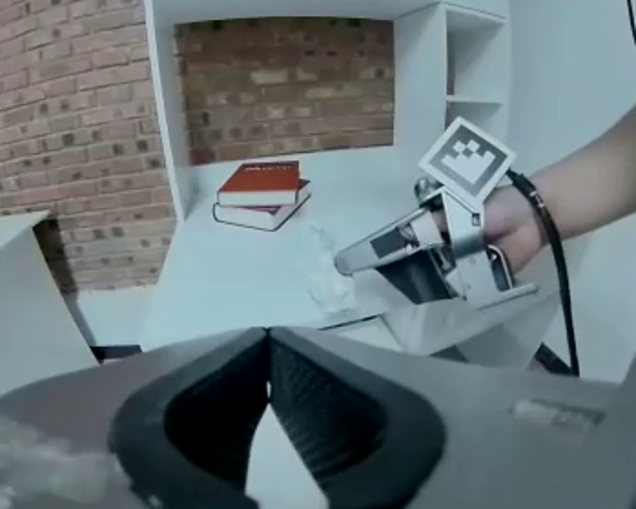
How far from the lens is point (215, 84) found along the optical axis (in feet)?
2.250

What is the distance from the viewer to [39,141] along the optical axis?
0.564 m

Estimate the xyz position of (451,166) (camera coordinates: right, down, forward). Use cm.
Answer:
(11.7, -7.0, 22.6)

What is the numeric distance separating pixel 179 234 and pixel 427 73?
0.777 meters

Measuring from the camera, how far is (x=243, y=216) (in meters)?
0.561

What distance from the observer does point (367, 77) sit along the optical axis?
2.712ft

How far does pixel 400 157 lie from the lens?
2.959 ft

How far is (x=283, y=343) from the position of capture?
0.101m

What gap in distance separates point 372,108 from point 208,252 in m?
0.768

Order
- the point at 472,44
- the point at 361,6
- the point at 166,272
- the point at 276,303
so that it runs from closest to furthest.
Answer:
the point at 276,303
the point at 166,272
the point at 361,6
the point at 472,44

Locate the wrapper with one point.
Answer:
[327, 283]

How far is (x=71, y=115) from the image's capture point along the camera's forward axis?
0.570 meters

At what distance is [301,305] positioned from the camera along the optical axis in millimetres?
392

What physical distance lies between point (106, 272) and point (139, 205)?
34.0cm

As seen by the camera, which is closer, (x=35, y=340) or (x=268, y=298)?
(x=268, y=298)

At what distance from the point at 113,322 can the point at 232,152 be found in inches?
34.45

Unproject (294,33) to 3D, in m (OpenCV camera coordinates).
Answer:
(-0.046, -0.675, 0.675)

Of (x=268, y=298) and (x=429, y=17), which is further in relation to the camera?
(x=429, y=17)
